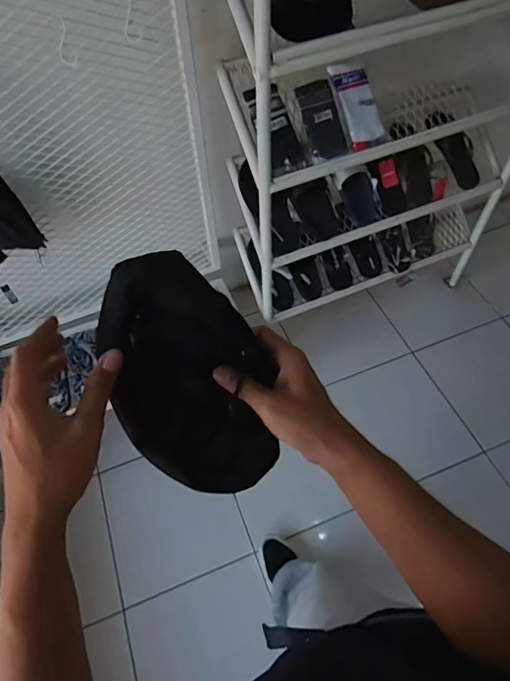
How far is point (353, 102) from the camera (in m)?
1.083
